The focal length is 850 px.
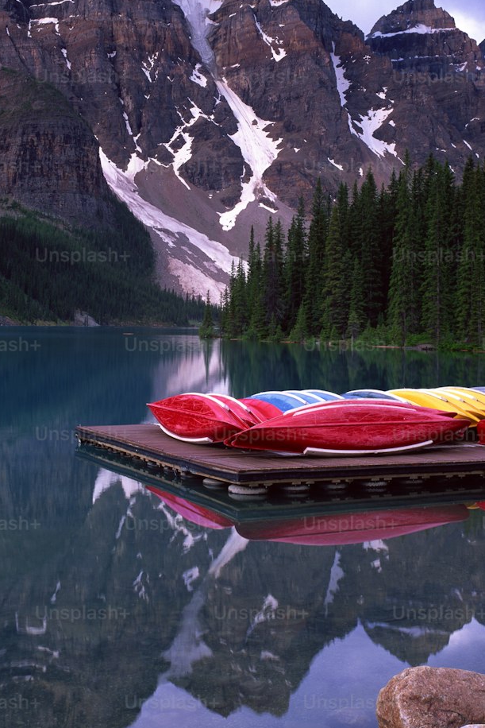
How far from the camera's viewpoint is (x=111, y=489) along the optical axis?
718 inches

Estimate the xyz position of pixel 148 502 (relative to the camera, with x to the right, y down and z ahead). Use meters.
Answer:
(-1.85, 2.71, 17.03)

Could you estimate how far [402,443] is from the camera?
2005cm

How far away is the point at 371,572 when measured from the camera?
1222 cm

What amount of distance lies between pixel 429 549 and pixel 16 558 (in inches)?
249

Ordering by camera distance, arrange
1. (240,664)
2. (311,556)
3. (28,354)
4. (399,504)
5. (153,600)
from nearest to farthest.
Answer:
(240,664) < (153,600) < (311,556) < (399,504) < (28,354)

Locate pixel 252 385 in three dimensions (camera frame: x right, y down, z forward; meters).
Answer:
(0.48, 0.96, 40.24)

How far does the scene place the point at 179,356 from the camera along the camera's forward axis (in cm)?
7510

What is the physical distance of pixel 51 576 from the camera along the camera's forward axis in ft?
38.9

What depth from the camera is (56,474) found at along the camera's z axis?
19860mm

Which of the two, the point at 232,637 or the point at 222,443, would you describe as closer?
the point at 232,637

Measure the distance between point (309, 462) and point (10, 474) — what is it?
22.5 feet

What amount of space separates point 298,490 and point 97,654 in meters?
9.43

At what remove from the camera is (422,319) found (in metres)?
78.3

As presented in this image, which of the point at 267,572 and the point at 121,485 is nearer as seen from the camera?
the point at 267,572

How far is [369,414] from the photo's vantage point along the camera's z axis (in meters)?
19.5

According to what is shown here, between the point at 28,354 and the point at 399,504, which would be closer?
the point at 399,504

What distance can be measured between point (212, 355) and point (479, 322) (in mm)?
22878

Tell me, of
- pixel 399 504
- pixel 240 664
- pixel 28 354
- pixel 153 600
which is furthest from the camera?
pixel 28 354

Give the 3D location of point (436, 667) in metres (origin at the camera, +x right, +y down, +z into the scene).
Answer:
(1.60, 2.48, 7.34)

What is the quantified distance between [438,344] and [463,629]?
2671 inches

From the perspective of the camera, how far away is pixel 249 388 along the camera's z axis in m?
38.4

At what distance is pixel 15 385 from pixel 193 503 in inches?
1040
